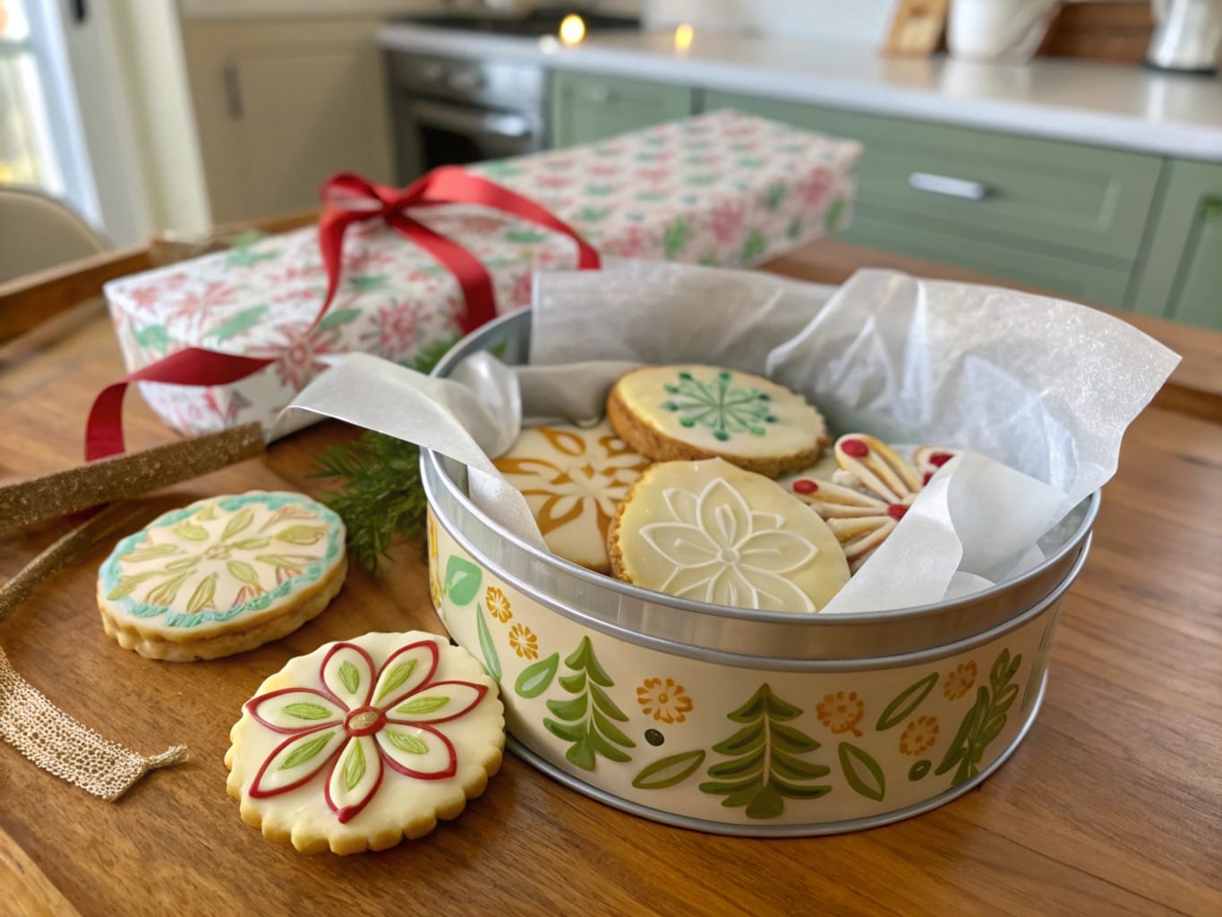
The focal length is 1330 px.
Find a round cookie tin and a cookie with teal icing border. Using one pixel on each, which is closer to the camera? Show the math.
Round cookie tin: at (739, 673), depth ≈ 31.6 cm
Cookie with teal icing border: at (223, 576), depth ≈ 38.7 cm
Depths: 31.6 < 38.7
Answer: round cookie tin
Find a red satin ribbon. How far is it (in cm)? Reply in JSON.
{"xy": [330, 244], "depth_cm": 51.5}
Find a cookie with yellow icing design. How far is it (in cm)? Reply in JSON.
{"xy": [367, 743], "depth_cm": 33.8}
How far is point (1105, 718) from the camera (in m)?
0.375
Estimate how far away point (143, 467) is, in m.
0.430
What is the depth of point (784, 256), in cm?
69.9
